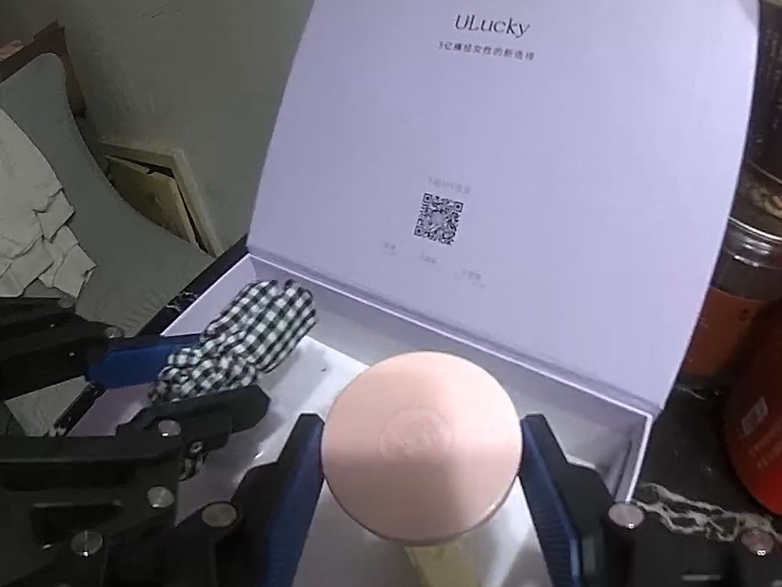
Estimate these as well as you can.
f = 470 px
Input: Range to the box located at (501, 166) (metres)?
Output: Measured from the camera, the box located at (501, 166) is 0.179 m away.
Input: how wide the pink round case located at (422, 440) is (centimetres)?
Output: Measured across, the pink round case located at (422, 440) comes to 4.8 cm.
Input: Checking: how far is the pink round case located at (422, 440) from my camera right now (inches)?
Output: From where the picture was taken, the pink round case located at (422, 440) is about 4.3 in away.
